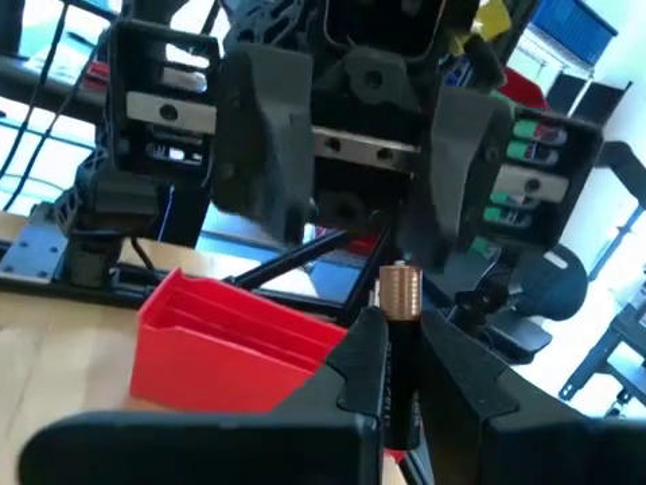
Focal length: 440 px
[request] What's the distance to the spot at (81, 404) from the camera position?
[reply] 407 millimetres
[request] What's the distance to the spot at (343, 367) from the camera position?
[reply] 71 millimetres
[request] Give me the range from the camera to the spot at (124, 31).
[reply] 148 millimetres
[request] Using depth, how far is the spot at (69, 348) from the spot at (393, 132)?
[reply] 433 millimetres
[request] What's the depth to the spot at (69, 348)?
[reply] 456 millimetres
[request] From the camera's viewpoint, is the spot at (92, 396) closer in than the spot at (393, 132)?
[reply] no
